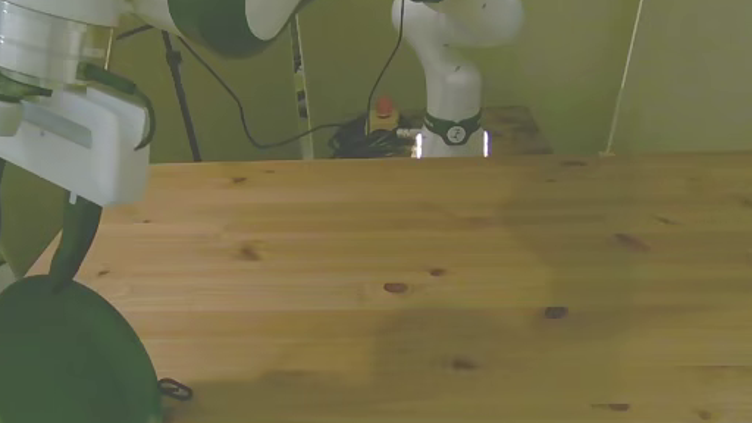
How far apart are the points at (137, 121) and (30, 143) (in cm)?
9.4
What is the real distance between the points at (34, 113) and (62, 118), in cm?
2.9
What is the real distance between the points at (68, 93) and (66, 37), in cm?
3.9
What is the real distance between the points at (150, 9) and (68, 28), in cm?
7.1
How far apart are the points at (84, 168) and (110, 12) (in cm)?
11.8
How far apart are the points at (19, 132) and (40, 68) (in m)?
0.065
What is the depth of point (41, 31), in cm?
39.3
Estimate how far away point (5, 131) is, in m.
0.442
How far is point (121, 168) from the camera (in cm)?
41.3
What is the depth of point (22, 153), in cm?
43.8
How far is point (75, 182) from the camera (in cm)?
42.2
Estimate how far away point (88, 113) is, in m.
0.408
